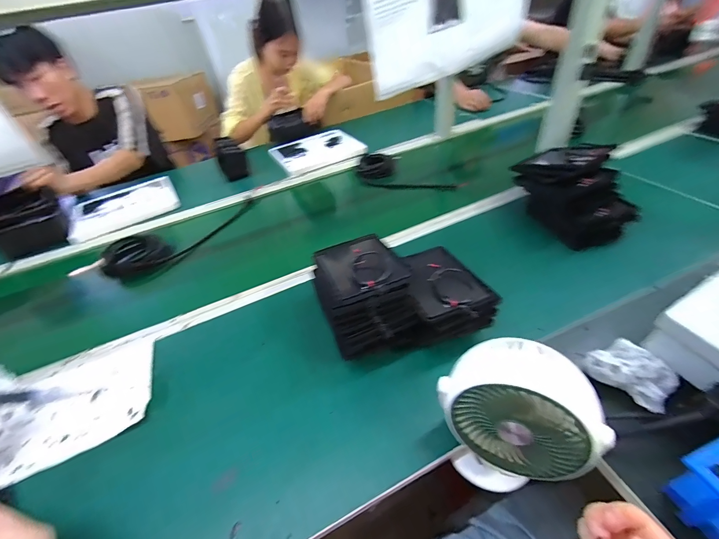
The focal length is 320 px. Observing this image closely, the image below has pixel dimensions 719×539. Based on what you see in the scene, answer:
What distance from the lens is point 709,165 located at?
91.4cm

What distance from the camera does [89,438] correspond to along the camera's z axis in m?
0.473

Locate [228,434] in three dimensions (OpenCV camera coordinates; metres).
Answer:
(-0.198, 0.248, 0.482)

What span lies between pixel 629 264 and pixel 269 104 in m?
1.325

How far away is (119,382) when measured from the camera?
53.9cm

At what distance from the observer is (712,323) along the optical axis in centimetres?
38.5

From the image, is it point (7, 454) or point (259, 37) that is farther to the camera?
point (259, 37)

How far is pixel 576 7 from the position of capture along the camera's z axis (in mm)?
674

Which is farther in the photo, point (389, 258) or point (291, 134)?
point (291, 134)

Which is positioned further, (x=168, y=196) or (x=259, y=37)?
(x=259, y=37)

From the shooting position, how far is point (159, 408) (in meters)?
0.497

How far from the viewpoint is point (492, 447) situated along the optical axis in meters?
0.358

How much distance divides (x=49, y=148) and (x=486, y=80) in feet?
7.056

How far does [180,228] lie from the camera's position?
0.878 m

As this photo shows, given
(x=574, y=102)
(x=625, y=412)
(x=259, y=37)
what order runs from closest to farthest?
(x=625, y=412) → (x=574, y=102) → (x=259, y=37)

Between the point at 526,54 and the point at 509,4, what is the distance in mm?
2038

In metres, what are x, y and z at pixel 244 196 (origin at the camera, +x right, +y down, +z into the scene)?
(-0.355, -0.225, 0.987)

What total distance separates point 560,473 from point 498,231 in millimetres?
489

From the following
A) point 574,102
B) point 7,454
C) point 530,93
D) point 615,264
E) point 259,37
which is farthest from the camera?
point 530,93

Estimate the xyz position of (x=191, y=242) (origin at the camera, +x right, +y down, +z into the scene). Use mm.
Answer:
(-477, -75, 906)

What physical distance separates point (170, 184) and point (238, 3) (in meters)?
1.581

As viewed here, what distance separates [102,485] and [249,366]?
0.229 m

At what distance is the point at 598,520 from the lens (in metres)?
0.247
